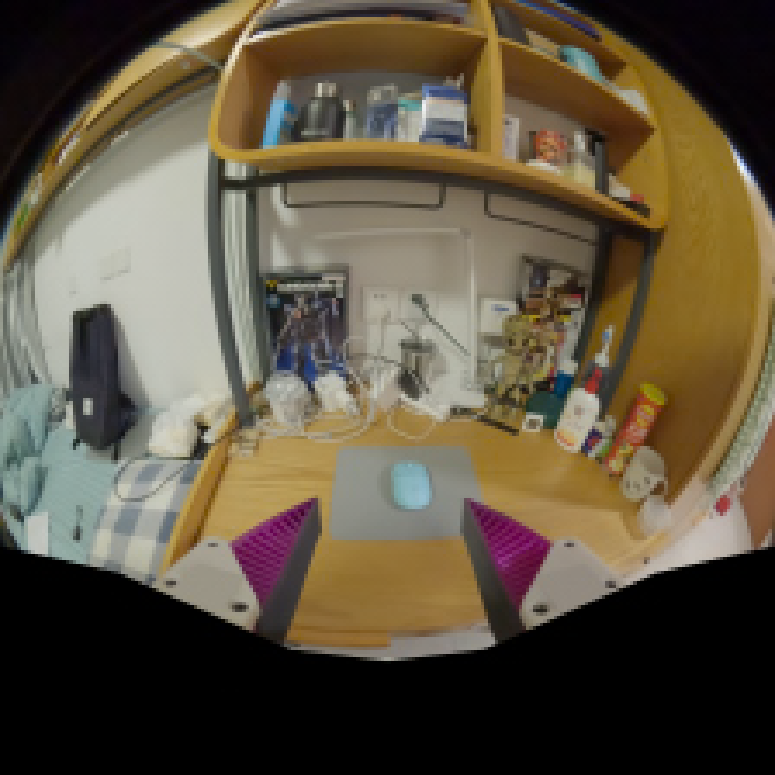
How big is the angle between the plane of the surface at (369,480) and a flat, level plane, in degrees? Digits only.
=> 1
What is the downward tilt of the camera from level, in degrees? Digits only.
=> 34
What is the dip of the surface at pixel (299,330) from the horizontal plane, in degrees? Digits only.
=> 89
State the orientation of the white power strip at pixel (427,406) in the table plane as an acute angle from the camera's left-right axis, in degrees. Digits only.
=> 36
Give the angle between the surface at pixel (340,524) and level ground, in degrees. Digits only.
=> 0
